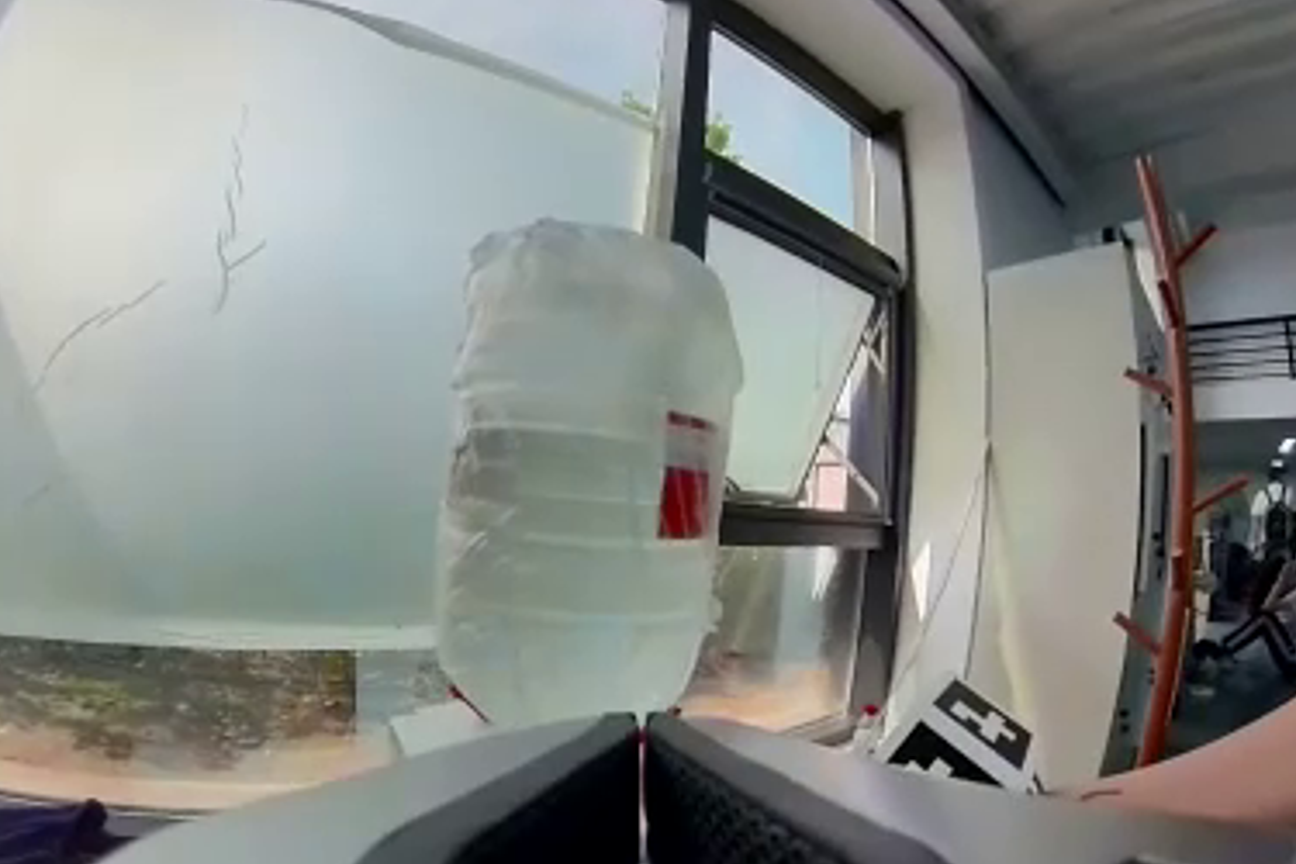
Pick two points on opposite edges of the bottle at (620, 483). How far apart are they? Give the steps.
True size ≈ 22.1 cm
Opposite edges: (455, 465), (719, 495)
Apparent size = √((719 - 455)² + (495 - 465)²) = 266 px
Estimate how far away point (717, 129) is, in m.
1.285
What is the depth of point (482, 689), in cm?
38.6
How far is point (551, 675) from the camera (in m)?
0.377
